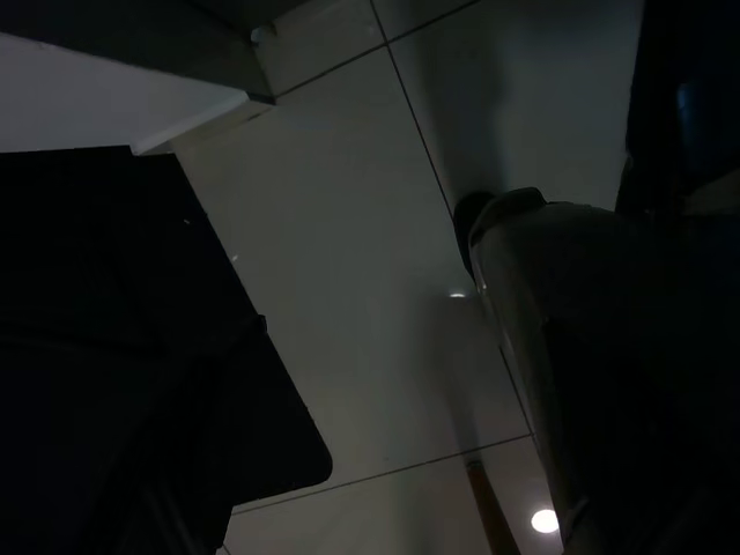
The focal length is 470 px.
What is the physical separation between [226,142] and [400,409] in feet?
1.475

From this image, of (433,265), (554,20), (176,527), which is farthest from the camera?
(433,265)

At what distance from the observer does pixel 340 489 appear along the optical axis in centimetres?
77.0

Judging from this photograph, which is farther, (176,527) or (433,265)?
(433,265)

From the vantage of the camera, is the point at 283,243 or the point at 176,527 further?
the point at 283,243

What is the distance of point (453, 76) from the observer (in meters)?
0.553

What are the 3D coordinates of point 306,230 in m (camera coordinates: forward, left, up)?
(0.625, 0.093, 0.058)

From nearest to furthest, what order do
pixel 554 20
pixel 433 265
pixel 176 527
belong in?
pixel 176 527
pixel 554 20
pixel 433 265

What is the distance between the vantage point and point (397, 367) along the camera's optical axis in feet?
2.257

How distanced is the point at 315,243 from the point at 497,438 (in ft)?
1.328

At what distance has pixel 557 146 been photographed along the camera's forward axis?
574mm

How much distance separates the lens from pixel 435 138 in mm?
578

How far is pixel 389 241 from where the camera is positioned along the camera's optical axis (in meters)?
0.625

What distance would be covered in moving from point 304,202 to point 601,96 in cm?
38.1

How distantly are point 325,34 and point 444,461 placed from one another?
0.626m

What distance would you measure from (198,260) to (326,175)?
0.707ft

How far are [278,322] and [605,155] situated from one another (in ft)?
1.578

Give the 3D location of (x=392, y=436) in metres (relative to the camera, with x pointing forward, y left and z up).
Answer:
(0.728, -0.024, -0.251)

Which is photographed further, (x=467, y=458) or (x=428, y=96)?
(x=467, y=458)

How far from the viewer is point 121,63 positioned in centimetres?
26.5

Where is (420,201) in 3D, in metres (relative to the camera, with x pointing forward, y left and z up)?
(0.606, -0.055, 0.093)

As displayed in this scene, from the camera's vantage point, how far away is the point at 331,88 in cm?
56.5

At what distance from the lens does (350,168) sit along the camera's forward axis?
59.6 centimetres
